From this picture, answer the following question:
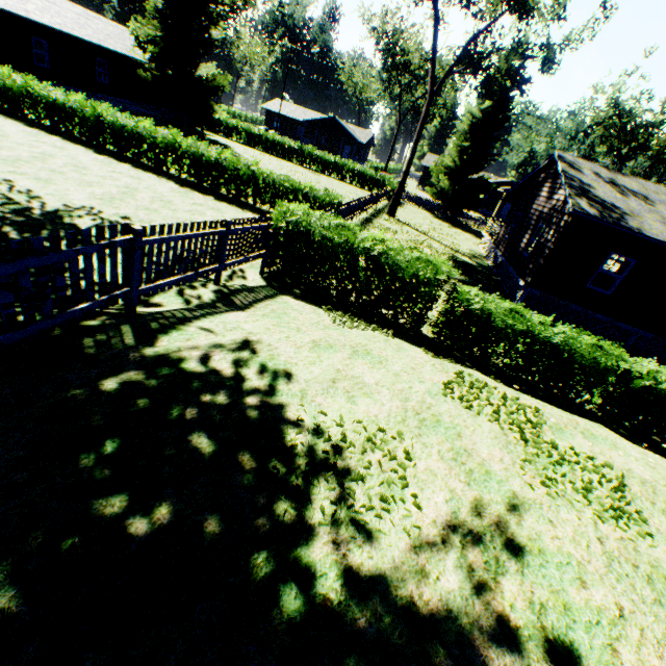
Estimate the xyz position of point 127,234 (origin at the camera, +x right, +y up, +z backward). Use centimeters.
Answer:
(-287, 137, -465)

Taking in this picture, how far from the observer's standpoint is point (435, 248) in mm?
21734

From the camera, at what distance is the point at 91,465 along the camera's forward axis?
9.31ft

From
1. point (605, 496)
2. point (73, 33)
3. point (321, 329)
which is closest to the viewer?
point (605, 496)

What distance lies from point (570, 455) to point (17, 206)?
13628mm

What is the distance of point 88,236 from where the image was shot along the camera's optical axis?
4.10m

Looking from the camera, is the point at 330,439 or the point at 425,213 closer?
the point at 330,439

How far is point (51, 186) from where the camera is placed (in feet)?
35.8

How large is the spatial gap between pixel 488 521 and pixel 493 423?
1960 millimetres

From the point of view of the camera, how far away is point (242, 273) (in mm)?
9734

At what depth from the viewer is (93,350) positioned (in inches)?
164

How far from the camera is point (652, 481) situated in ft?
15.0

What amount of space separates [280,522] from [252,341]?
308cm

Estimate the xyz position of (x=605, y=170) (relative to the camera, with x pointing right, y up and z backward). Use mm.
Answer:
(13203, 7901, -16156)

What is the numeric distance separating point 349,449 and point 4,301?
3.95 meters

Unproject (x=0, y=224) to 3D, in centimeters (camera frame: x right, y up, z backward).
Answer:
(-800, 262, -801)

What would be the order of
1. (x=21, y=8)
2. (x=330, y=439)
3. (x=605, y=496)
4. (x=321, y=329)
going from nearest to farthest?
(x=330, y=439), (x=605, y=496), (x=321, y=329), (x=21, y=8)

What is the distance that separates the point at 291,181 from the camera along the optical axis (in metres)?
15.4

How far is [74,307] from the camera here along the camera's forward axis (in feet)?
14.1

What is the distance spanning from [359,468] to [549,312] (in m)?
17.0

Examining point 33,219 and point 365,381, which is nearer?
point 365,381

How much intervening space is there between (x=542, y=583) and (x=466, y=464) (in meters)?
1.28

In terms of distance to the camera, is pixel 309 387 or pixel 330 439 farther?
pixel 309 387
